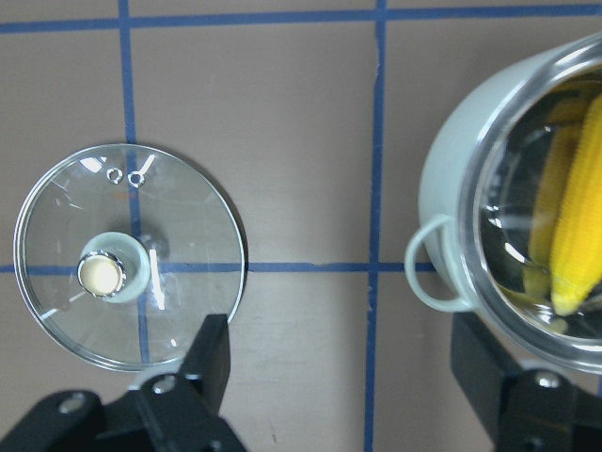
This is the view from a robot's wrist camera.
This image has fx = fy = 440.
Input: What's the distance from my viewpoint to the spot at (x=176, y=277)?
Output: 44.9 cm, roughly.
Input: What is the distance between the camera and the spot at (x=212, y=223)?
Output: Looks like 43.8 cm.
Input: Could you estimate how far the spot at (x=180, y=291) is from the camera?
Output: Close to 45.1 cm.
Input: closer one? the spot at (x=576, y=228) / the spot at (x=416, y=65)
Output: Going with the spot at (x=576, y=228).
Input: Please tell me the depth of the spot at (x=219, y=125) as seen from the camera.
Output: Approximately 42.1 cm.
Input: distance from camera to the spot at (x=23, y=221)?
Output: It's about 44.4 cm away.
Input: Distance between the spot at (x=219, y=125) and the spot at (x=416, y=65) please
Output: The distance is about 19.2 cm.
